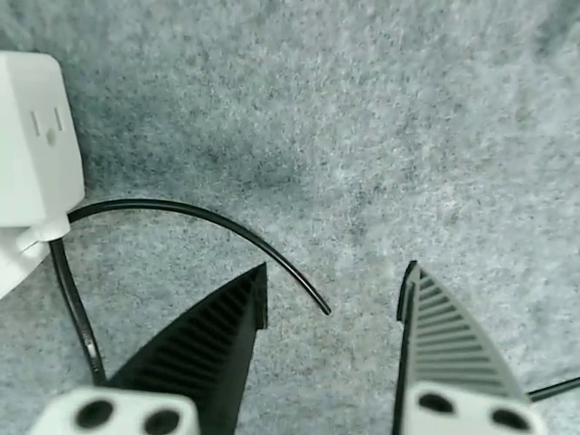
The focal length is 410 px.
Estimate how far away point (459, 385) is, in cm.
7.9
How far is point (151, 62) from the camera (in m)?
0.129
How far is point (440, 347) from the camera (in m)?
0.090
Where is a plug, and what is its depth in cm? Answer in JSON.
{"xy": [41, 165], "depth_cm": 11.7}
